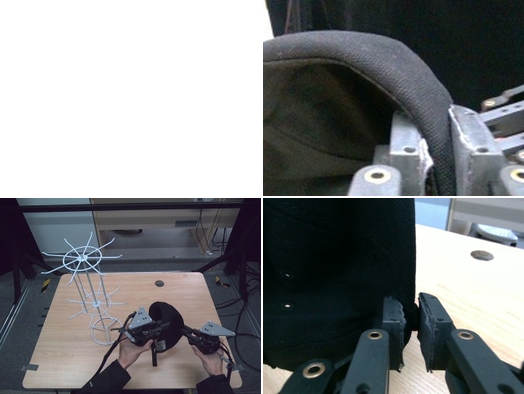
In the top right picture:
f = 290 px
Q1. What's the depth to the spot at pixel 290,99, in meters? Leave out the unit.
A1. 0.176

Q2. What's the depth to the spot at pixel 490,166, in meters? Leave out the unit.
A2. 0.077

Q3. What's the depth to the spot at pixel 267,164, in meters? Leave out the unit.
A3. 0.188

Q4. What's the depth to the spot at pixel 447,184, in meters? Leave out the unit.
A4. 0.094

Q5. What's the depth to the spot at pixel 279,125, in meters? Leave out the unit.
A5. 0.182

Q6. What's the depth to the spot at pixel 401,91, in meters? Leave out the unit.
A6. 0.097

